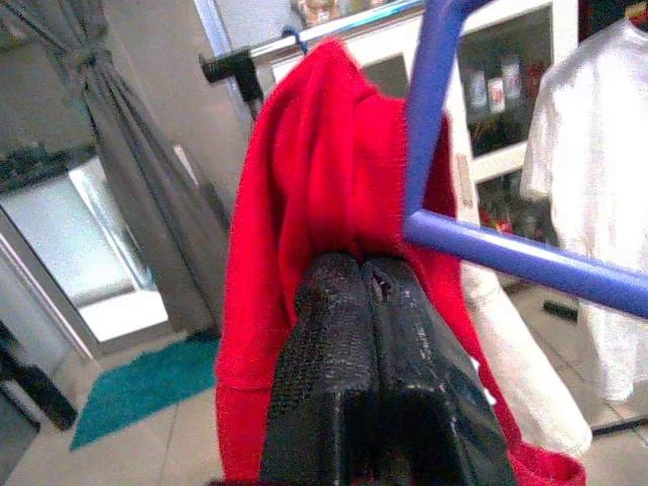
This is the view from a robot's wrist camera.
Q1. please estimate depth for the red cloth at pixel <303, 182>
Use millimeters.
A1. 89 mm

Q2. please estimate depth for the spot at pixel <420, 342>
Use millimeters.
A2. 63 mm

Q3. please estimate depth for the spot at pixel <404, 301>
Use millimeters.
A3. 71 mm

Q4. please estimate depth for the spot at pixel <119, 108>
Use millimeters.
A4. 1072 mm

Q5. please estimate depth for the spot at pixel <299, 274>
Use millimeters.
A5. 92 mm

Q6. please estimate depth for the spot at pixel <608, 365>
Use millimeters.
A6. 678 mm

